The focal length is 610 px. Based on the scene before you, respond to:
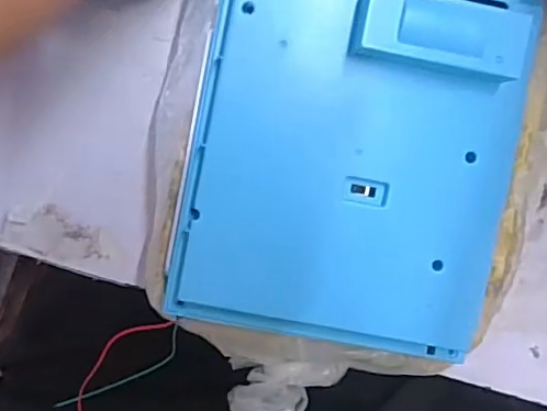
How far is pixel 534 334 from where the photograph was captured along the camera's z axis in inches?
12.69

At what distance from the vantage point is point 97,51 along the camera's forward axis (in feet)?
0.924

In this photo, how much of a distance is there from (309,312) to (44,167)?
146 millimetres

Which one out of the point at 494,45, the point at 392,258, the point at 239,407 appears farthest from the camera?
the point at 239,407

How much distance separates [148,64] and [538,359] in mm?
244

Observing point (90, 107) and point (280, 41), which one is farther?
point (90, 107)

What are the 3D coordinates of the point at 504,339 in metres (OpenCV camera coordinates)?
(0.117, 0.067, 0.322)

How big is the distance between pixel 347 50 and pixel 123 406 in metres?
0.234

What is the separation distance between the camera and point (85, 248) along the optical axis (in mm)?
299

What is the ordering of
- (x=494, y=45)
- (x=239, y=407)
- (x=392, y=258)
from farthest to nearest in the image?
(x=239, y=407), (x=392, y=258), (x=494, y=45)

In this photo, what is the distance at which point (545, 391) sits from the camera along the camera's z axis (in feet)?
1.065

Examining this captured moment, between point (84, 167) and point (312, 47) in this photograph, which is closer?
point (312, 47)

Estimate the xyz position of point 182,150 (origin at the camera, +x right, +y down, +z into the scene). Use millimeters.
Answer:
(-38, -24, 255)

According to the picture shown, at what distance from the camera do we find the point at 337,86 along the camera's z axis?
0.237m

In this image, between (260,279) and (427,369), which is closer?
(260,279)

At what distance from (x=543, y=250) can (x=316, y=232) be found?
138mm

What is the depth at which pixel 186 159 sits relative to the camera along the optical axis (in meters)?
0.254

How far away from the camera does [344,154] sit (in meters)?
0.241

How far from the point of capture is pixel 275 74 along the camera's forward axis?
0.235 m

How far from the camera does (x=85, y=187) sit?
11.63 inches

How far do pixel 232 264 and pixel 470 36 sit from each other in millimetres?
123

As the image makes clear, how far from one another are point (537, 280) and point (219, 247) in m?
0.173

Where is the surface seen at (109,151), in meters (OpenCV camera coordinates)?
(-0.080, -0.027, 0.293)
